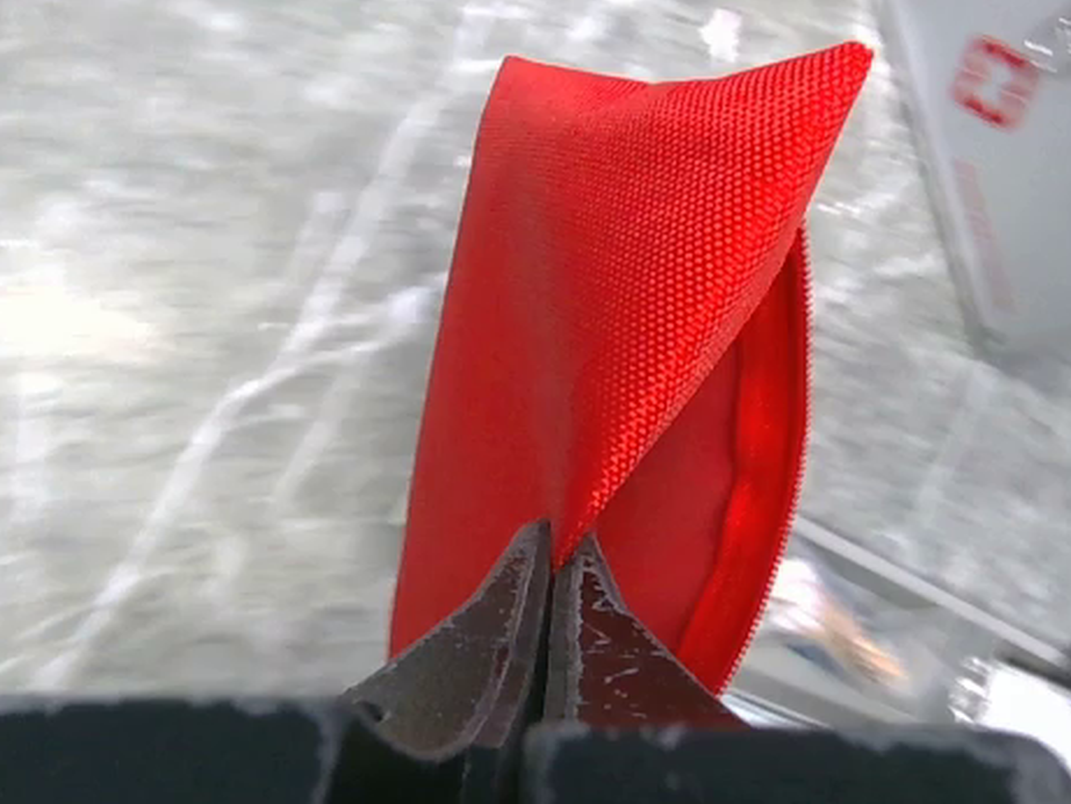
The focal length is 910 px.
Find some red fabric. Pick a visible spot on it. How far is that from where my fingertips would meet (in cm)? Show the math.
Where the fingertips would meet: at (562, 548), depth ≈ 14.9 cm
Red fabric: at (619, 386), depth ≈ 12.8 cm
Forward = object depth − fingertip depth = 12.8 − 14.9 = -2.1 cm
Right of the fingertips ≈ 0.9 cm
Down from the fingertips ≈ -2.5 cm
Distance = √(forward² + right² + down²) = √((-2.1)² + 0.9² + (-2.5)²) = 3.4 cm
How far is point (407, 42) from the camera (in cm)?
32.8
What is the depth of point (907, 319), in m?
0.439
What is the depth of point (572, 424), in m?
0.136
